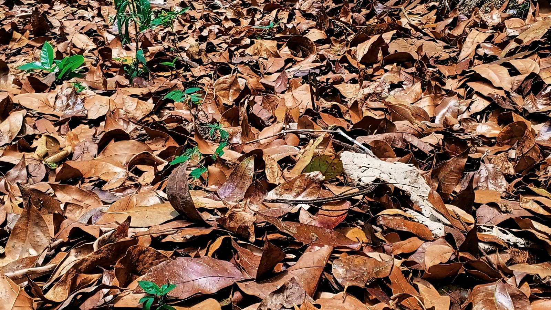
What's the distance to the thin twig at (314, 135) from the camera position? Approximately 79 cm
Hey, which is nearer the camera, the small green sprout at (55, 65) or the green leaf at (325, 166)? The green leaf
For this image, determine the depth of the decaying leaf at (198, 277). Approximately 57 cm
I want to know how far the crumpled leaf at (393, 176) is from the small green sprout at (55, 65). Approximately 72 cm
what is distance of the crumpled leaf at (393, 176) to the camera Approximately 68 cm
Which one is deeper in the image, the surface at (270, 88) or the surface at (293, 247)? The surface at (270, 88)
